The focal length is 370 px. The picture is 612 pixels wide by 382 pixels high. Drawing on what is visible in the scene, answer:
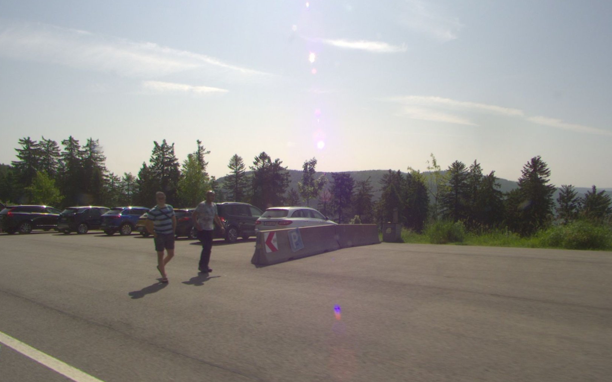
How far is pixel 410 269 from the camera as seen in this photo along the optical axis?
8.30 metres

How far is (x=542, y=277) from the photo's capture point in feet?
23.9

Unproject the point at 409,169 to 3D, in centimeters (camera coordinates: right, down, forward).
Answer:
(526, -107, 1840)

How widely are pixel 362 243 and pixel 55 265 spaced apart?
971cm

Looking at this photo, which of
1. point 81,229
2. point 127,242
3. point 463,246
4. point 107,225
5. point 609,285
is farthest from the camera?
point 81,229

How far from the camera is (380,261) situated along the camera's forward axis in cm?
962

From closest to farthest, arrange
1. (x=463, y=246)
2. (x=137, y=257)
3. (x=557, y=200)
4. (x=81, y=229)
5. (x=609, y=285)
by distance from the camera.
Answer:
1. (x=609, y=285)
2. (x=137, y=257)
3. (x=463, y=246)
4. (x=81, y=229)
5. (x=557, y=200)

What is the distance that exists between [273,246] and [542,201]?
3244 inches

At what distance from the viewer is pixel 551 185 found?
240 feet

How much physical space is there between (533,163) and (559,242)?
72.6 meters

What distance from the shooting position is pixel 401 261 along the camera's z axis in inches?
380

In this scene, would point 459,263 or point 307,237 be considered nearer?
point 459,263

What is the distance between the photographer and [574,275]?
7424 millimetres

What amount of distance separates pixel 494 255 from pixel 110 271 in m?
10.4

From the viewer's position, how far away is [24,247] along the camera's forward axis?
13689 mm

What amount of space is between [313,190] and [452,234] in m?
8.36

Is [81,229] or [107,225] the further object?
[81,229]

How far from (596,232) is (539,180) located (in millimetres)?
71070

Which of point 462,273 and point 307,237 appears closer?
point 462,273

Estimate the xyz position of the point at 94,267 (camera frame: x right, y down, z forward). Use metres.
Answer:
(-5.07, 1.78, 9.04)

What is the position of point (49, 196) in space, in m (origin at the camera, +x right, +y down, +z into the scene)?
(-21.46, 0.52, 31.82)

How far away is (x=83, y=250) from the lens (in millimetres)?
12624

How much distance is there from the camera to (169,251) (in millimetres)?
7586
